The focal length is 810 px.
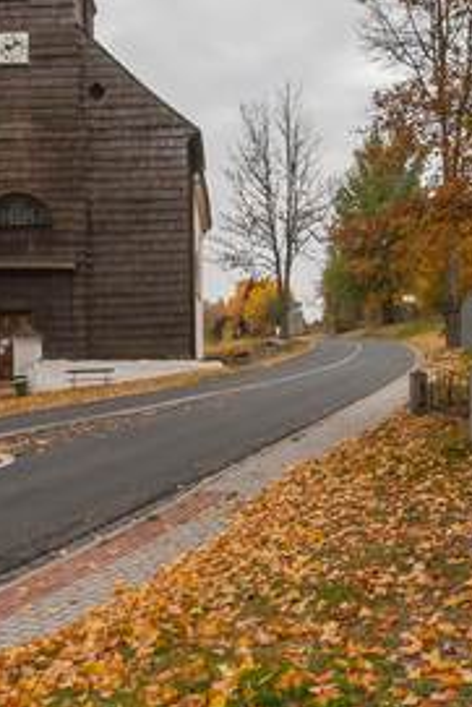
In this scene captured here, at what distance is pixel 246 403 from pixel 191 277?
9.19m

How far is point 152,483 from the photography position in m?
11.2

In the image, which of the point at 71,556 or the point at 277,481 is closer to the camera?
the point at 71,556

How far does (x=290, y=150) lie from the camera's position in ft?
163

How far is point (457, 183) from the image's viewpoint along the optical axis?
1060cm

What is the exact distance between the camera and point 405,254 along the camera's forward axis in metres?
12.0

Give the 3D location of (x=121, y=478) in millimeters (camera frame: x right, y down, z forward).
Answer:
(-1656, 1811, 11535)

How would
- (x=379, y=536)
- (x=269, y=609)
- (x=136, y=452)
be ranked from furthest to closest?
(x=136, y=452) > (x=379, y=536) > (x=269, y=609)

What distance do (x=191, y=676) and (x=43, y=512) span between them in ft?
18.0

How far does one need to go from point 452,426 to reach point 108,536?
19.8ft

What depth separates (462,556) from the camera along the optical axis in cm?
606

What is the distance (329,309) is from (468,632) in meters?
68.8

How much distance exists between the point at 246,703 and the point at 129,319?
2357 centimetres

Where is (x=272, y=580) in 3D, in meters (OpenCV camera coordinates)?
(0.28, 1.78, 6.27)

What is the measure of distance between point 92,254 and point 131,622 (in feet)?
74.1

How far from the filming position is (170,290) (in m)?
27.6

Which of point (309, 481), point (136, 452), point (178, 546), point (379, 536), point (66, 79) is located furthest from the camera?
point (66, 79)

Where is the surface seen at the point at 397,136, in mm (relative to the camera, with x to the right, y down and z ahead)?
(2347, -3136, 11942)

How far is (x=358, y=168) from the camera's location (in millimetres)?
57212

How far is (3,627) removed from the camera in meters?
6.32

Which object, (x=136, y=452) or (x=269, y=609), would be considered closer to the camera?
(x=269, y=609)

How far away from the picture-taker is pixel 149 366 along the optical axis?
89.0 ft

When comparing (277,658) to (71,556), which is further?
(71,556)
